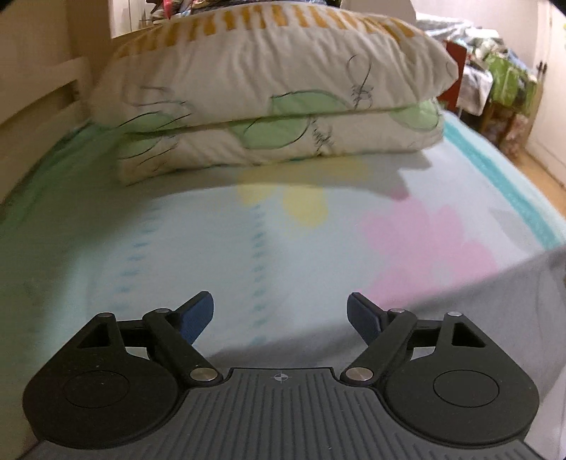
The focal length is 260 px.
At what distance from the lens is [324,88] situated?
361mm

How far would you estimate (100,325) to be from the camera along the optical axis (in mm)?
77

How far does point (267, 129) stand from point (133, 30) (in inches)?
25.69

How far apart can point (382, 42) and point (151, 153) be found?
445 millimetres

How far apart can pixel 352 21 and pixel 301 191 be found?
1.096 ft

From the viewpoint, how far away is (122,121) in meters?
0.33

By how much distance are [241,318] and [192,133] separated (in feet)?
1.05

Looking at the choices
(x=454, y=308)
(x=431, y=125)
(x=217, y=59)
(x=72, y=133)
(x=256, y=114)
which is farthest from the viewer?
(x=72, y=133)

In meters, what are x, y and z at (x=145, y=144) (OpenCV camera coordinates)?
(-0.236, -0.159, 0.400)

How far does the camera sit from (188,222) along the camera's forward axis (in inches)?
13.86

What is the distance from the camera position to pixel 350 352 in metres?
0.22

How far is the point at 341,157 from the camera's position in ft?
1.58

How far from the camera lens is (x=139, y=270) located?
0.29 m

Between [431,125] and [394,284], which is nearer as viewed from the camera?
[394,284]

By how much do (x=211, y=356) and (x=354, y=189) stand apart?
0.33 m

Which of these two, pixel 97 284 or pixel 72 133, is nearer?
pixel 97 284

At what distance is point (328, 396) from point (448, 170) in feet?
1.92

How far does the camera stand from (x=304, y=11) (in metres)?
0.34

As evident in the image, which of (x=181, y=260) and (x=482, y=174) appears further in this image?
(x=482, y=174)

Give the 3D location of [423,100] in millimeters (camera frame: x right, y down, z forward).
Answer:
(265, -247, 386)

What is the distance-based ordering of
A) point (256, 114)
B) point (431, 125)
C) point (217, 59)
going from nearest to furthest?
1. point (217, 59)
2. point (256, 114)
3. point (431, 125)

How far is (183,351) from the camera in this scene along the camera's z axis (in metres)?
0.07

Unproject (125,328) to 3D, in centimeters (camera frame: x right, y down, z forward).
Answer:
(-5.9, 3.5, 8.3)
